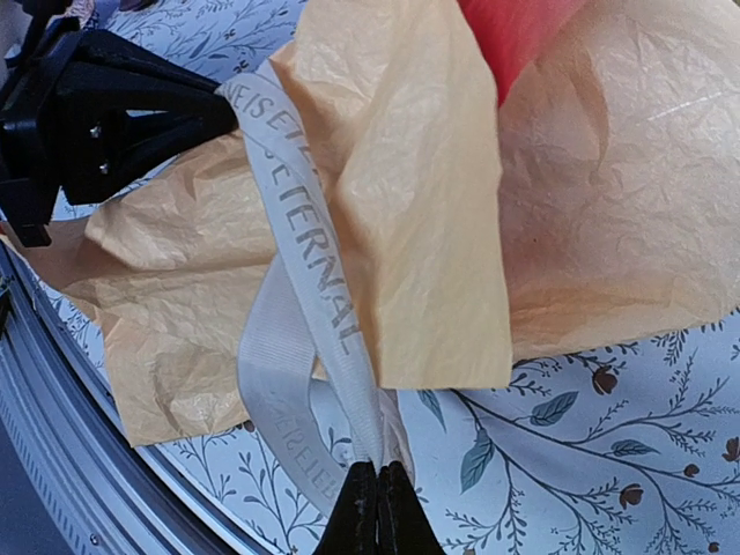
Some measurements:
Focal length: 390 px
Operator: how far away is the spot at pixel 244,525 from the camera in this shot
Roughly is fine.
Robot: ~7 in.
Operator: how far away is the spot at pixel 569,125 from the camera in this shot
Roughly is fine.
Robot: ~5 in.
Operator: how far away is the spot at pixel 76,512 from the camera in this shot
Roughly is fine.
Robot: ~9 in.
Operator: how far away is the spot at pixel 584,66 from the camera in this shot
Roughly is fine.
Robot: ~5 in.
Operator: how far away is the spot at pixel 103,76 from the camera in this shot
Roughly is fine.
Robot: ~4 in.
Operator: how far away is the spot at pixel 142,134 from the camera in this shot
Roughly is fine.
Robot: ~6 in.
